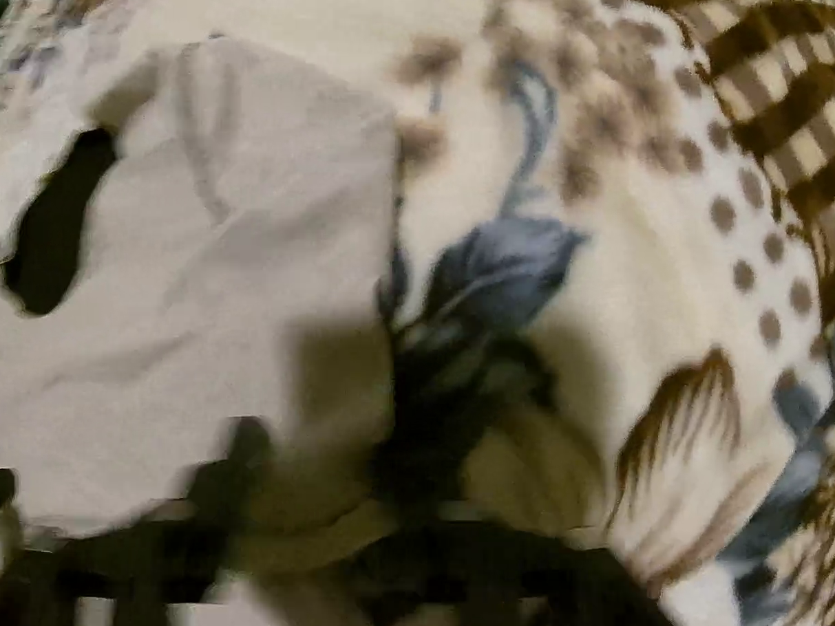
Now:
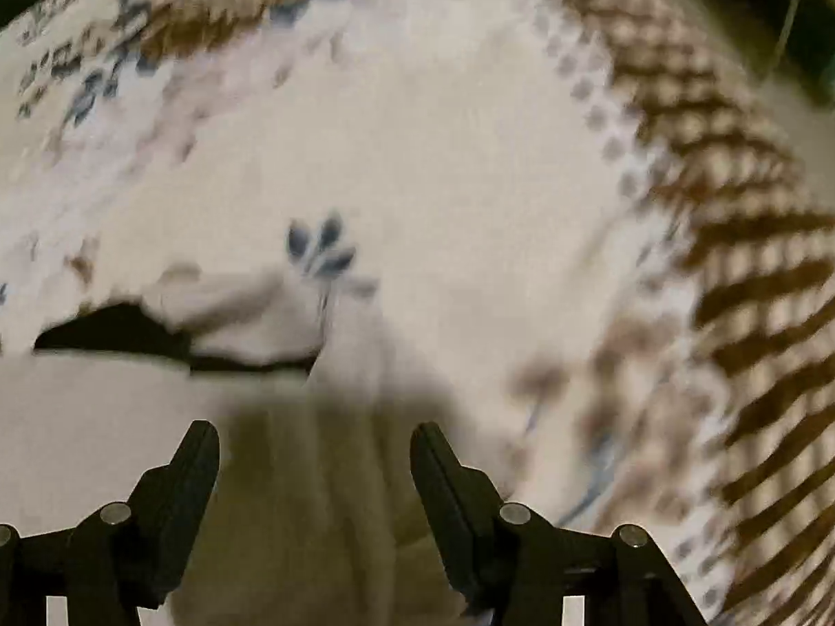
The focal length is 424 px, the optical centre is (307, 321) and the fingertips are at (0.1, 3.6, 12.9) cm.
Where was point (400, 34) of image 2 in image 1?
out of view
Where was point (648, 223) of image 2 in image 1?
out of view
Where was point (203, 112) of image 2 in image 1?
[120, 25]
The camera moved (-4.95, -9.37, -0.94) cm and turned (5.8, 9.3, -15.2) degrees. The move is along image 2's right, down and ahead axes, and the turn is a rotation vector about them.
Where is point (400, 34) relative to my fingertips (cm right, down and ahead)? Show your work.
In image 1: out of view, so can't triangulate
Estimated depth ~ 21.5 cm
Right of the camera ~ 5.8 cm
Down from the camera ~ -17.9 cm
Offset = (right, down, depth) - fingertips = (5.8, -17.9, 21.5) - (0.1, 3.6, 12.9) = (5.7, -21.5, 8.6) cm
Between the fingers? no
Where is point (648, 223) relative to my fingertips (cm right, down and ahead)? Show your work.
In image 1: out of view, so can't triangulate
Estimated depth ~ 14.2 cm
Right of the camera ~ 15.4 cm
Down from the camera ~ -4.5 cm
Offset = (right, down, depth) - fingertips = (15.4, -4.5, 14.2) - (0.1, 3.6, 12.9) = (15.3, -8.1, 1.3) cm
Between the fingers? no
